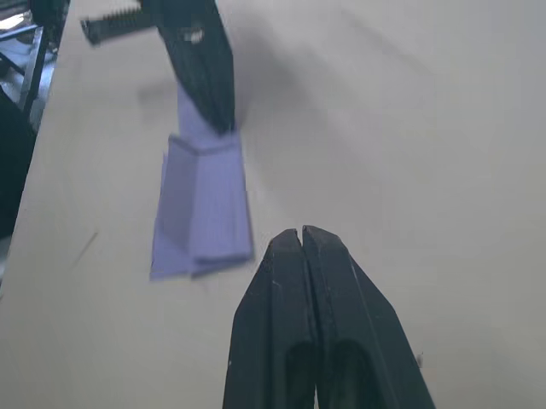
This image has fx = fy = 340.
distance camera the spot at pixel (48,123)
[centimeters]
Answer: Around 22.1 cm.
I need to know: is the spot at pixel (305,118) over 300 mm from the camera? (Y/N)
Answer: N
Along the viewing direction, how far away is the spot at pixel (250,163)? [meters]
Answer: The depth is 0.179 m.
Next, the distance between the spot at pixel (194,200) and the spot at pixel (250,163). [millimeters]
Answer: approx 35 mm
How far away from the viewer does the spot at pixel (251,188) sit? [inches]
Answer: About 6.6 in.
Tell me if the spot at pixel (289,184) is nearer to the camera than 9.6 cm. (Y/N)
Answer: N
